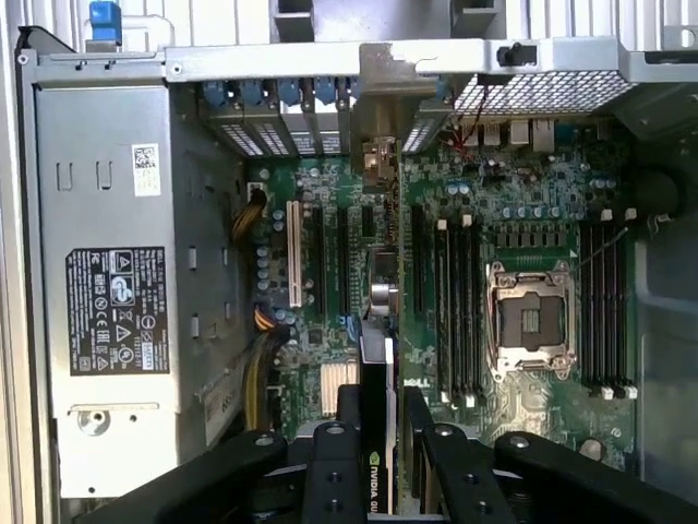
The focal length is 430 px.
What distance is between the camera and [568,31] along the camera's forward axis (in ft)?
1.24

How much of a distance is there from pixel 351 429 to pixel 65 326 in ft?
0.57

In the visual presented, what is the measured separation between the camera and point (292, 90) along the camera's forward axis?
0.23 meters

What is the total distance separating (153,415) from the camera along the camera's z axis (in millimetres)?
220

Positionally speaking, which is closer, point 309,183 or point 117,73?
point 117,73

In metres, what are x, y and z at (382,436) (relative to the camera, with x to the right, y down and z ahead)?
(0.012, 0.060, 0.152)

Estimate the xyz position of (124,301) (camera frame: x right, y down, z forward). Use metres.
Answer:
(-0.113, 0.018, 0.216)

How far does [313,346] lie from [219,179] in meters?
0.16

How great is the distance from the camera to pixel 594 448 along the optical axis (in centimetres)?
36.5

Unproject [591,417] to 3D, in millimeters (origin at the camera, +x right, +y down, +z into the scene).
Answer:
(207, 129, 365)

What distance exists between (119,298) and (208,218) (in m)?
0.08

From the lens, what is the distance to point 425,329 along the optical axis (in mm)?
363

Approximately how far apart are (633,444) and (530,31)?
0.37 m

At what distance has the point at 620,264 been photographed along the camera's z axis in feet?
1.18

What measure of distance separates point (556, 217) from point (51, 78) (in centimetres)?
35.7

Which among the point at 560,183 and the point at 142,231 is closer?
the point at 142,231

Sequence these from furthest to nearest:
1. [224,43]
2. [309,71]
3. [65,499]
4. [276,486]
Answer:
[224,43] > [65,499] > [309,71] > [276,486]

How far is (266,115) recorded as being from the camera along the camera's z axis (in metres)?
0.25

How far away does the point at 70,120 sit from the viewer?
211 millimetres

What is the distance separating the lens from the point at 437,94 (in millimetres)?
241

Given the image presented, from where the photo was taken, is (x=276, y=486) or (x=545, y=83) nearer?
(x=276, y=486)

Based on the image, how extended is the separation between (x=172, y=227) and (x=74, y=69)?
90 mm

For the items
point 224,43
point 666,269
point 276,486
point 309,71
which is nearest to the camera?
point 276,486
